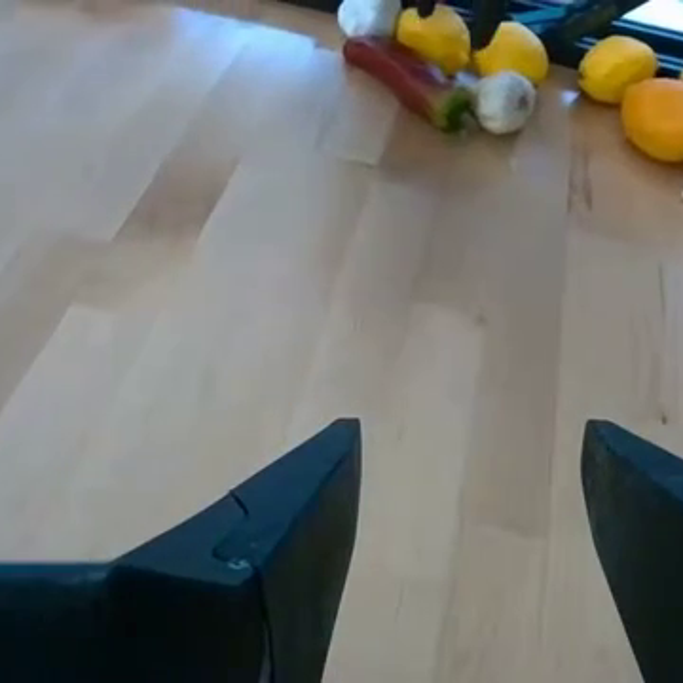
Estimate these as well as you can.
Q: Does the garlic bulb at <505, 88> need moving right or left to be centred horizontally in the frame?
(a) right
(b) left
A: b
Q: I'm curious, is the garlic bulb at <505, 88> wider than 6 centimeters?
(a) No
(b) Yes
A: a
